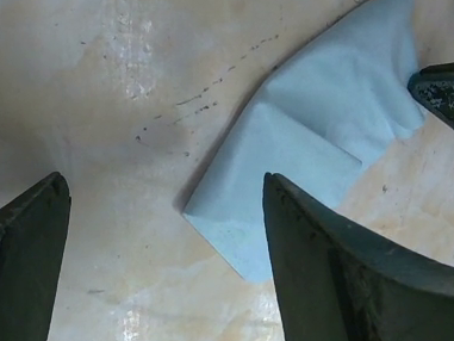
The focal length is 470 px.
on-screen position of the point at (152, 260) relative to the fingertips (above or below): below
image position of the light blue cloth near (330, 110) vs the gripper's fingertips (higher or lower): higher
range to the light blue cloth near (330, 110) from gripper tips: 0.088 meters
